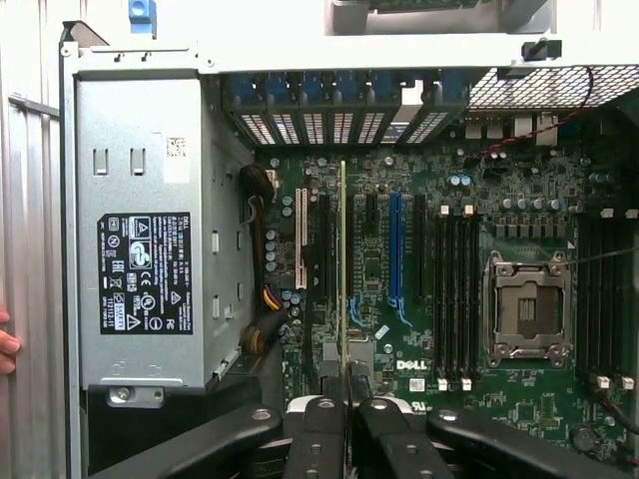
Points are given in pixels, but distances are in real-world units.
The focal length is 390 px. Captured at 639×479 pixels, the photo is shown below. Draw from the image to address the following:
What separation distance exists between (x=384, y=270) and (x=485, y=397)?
14.4cm

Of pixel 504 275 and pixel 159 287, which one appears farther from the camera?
pixel 504 275

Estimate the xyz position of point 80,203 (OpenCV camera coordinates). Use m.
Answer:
(-0.126, -0.022, 0.206)

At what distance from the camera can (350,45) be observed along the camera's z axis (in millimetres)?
195

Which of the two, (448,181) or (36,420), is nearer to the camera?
(448,181)

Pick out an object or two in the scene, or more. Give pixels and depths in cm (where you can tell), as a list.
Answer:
- power supply (150, 249): 20.6 cm
- socket (526, 309): 34.2 cm
- motherboard (499, 398): 34.7 cm
- ram (343, 268)

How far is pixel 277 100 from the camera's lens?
0.779ft

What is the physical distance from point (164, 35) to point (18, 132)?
16.7 centimetres

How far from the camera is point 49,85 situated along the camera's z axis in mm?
367

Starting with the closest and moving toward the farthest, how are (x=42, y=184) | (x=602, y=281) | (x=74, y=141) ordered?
(x=74, y=141), (x=602, y=281), (x=42, y=184)

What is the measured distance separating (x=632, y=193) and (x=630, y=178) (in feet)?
0.04

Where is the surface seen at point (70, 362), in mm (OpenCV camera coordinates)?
(-132, 63, 206)

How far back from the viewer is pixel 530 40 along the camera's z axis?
0.19 meters

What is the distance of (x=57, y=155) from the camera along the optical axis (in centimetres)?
37.0

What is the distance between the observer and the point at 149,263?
0.21 m

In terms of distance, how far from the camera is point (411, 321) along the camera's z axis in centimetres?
34.8

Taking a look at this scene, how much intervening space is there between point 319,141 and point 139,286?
0.617 feet

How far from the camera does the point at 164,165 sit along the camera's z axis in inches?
8.05
